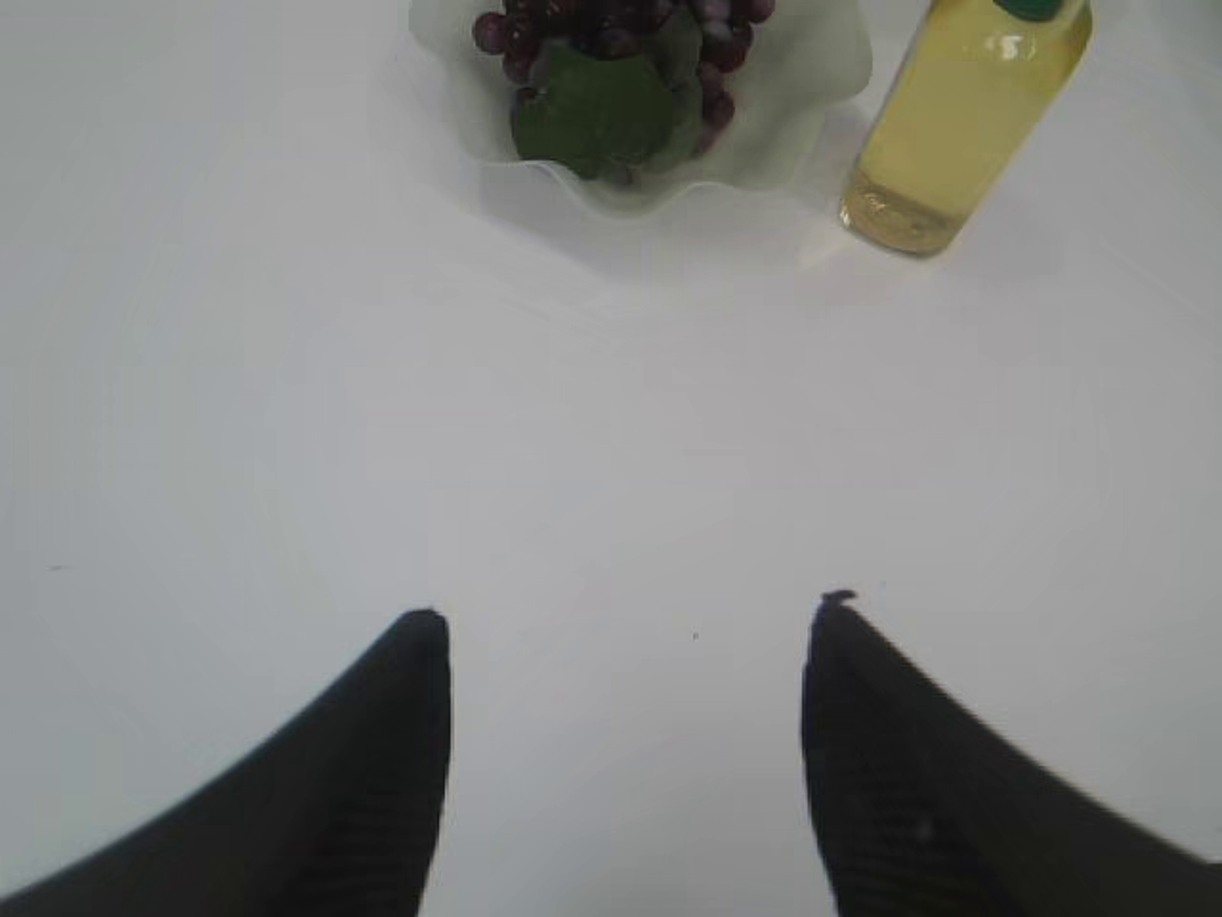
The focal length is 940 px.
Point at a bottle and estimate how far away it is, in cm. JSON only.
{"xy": [967, 117], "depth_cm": 38.2}
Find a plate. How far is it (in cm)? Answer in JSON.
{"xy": [802, 117], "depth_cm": 44.3}
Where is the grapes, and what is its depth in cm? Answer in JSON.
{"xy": [623, 31], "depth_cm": 41.9}
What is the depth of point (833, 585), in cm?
40.7
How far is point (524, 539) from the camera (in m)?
0.407
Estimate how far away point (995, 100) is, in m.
0.368
